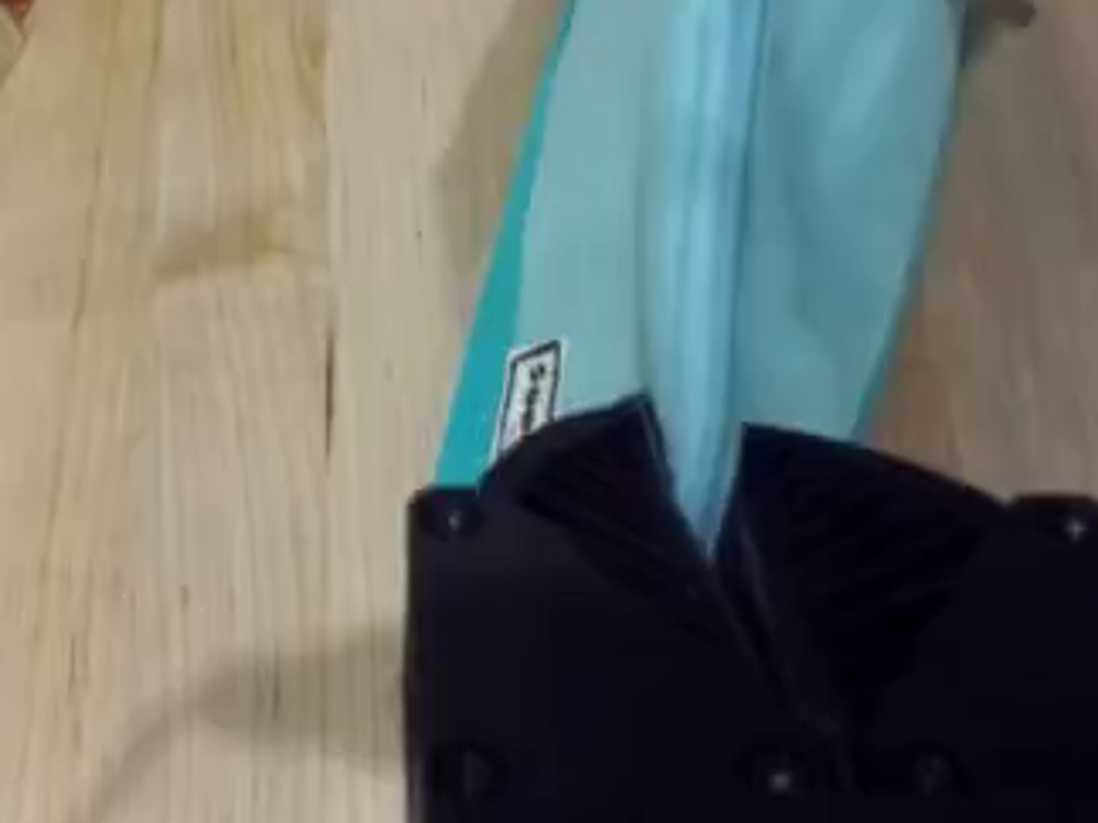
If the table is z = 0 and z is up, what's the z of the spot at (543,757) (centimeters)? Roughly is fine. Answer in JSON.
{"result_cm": 18}
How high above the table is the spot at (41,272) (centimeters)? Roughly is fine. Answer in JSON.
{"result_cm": 0}
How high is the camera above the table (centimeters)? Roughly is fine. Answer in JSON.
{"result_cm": 27}
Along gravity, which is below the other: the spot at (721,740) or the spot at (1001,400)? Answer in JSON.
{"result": "spot at (1001,400)"}
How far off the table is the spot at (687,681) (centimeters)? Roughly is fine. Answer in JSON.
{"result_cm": 17}
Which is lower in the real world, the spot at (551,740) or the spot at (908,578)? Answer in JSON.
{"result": "spot at (908,578)"}
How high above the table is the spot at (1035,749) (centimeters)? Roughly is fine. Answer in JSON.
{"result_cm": 17}
